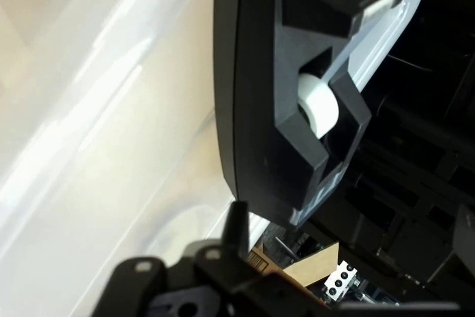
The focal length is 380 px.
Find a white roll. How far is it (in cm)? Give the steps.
Position in the image: (318, 106)
Opposite edges: (302, 73), (331, 128)
Apparent size = √((331 - 302)² + (128 - 73)²) = 62 px
Actual size ≈ 3.5 cm
Distance = focal length × actual size / apparent size = 380 × 3.5 / 62 = 21.5 cm
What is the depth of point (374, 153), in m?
0.884
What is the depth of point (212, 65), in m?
0.199
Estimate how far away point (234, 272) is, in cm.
10.4
